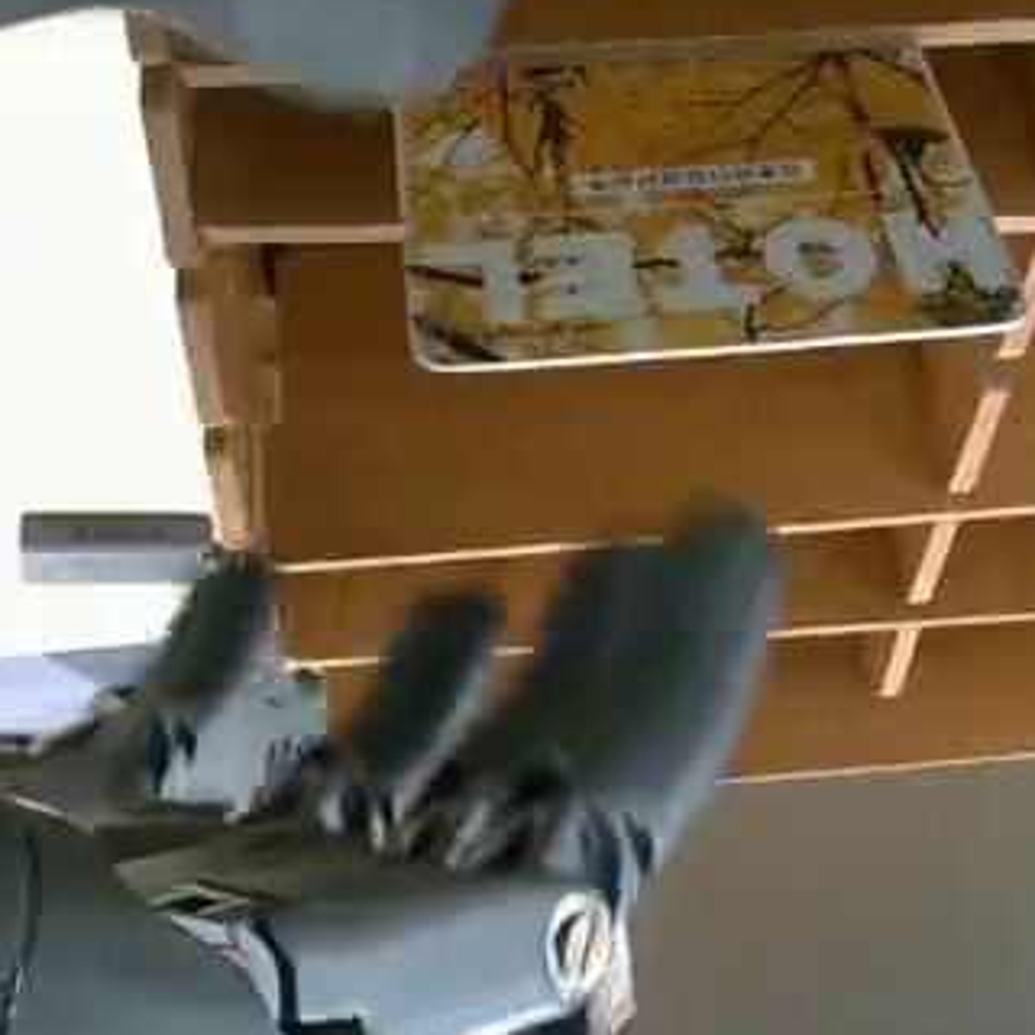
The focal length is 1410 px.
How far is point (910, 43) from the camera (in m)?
0.142
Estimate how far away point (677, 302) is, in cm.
12.4
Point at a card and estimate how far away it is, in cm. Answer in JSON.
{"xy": [703, 205], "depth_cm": 13.1}
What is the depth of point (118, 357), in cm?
36.9
